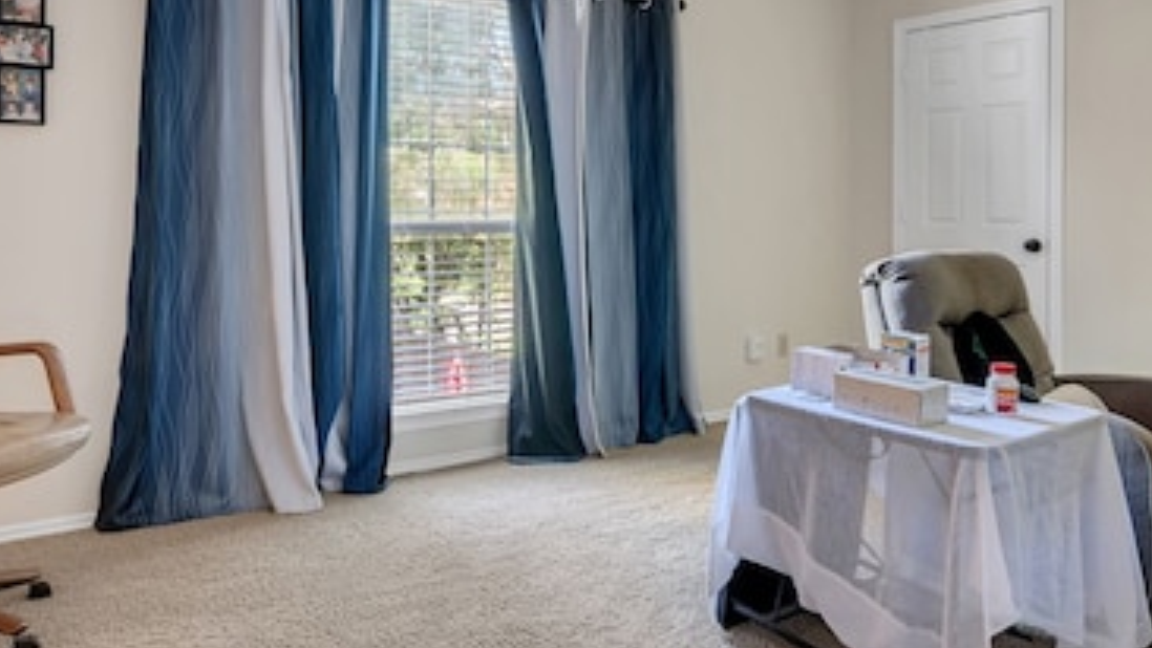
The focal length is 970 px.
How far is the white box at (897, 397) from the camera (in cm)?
211.9
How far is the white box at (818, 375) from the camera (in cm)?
241.0
